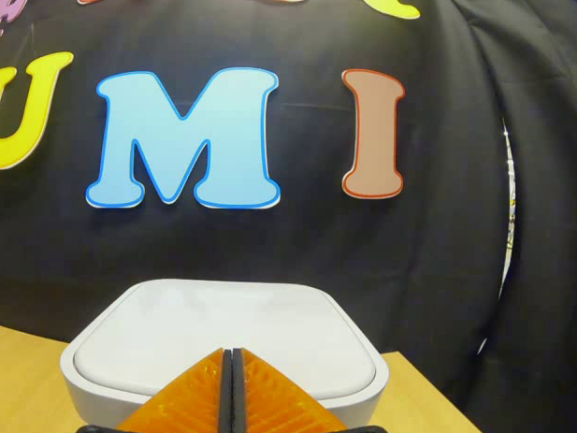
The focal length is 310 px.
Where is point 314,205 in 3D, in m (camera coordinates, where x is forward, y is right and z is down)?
(0.545, 0.049, -0.023)

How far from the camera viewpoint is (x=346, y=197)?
22.18 inches

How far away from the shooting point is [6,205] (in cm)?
40.0

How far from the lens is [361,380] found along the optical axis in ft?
0.470

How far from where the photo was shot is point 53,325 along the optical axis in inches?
18.07

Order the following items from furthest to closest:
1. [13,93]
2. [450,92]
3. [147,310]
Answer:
[450,92] > [13,93] > [147,310]

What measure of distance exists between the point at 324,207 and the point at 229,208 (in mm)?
177

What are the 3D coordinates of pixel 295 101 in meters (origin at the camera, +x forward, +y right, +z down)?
(0.512, 0.020, -0.239)

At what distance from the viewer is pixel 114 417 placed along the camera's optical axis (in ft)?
0.332

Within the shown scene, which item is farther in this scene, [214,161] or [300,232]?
[300,232]

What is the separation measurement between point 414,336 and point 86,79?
0.969 m

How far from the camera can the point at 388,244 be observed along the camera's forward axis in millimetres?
608

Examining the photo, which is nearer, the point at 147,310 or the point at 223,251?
the point at 147,310

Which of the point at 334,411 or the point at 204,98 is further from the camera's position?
the point at 204,98

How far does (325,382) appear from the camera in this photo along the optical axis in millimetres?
141

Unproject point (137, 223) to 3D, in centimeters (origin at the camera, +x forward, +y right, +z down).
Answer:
(46.8, -25.9, 1.1)

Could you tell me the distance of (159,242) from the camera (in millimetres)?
481

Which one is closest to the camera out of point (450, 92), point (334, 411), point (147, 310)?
point (334, 411)

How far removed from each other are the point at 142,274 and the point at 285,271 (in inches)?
10.49

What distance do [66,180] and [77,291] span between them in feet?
0.819

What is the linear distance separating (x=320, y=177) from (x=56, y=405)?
642 mm

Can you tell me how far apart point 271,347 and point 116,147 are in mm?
459

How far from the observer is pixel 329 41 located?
0.526m
